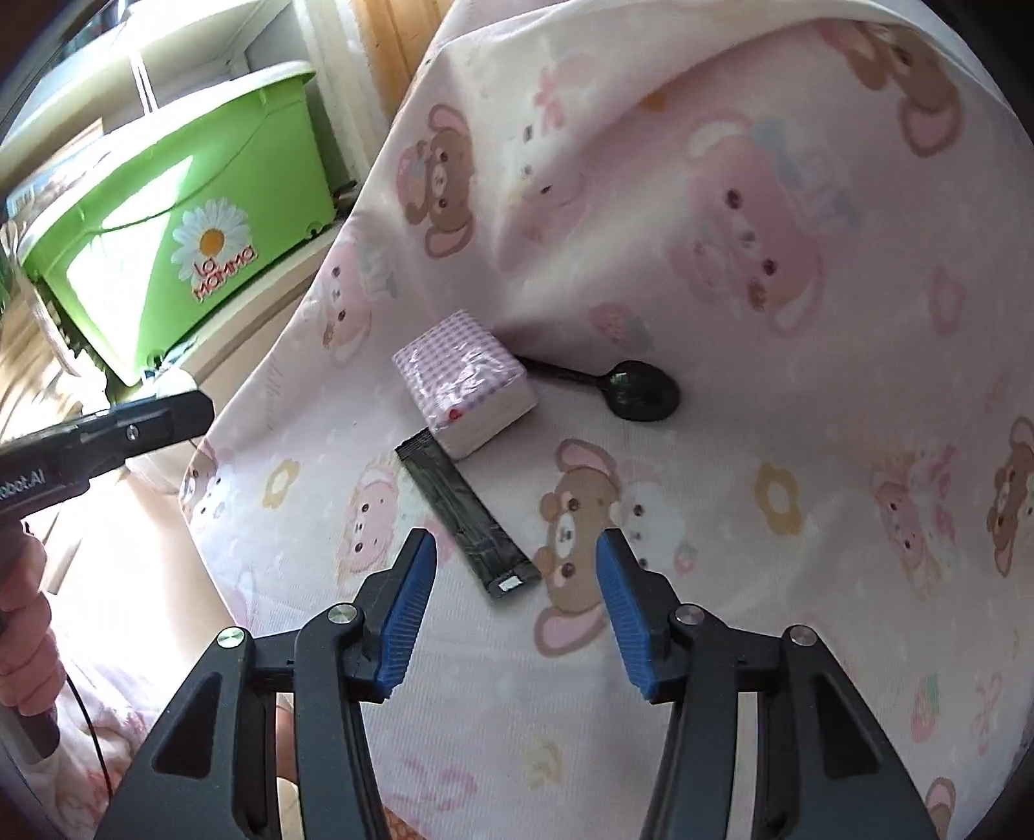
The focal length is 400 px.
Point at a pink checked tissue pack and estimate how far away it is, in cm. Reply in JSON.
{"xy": [468, 386], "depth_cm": 18.2}
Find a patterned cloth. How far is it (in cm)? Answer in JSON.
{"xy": [780, 205], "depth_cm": 9.4}
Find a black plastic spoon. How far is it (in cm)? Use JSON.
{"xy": [637, 392], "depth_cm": 18.8}
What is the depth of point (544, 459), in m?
0.19
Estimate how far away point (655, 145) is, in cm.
11.2
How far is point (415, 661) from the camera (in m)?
0.14
